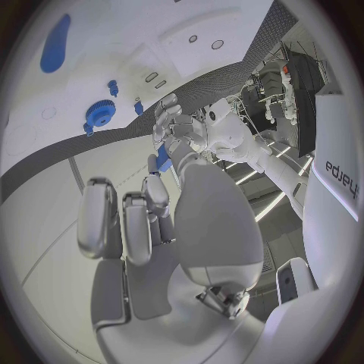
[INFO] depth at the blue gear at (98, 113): 13.8 cm.
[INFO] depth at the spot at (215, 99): 47.9 cm.
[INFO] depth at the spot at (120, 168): 112.3 cm.
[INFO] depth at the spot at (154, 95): 21.7 cm.
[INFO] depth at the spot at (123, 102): 17.8 cm.
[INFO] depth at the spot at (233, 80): 28.3 cm.
